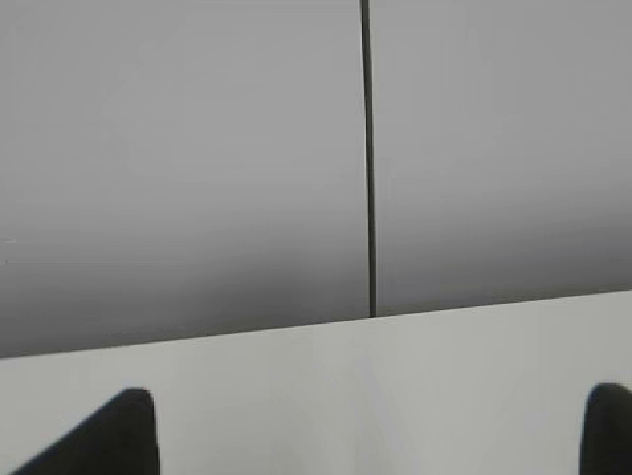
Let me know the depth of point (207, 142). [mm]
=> Roughly 518 mm.
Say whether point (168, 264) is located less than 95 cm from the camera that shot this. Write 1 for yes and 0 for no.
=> 1
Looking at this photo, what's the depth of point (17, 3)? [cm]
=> Roughly 43.8 cm.
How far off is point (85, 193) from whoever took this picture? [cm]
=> Roughly 54.4 cm.
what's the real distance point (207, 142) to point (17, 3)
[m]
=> Roughly 0.154 m.
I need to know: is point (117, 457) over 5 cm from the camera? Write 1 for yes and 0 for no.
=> 1
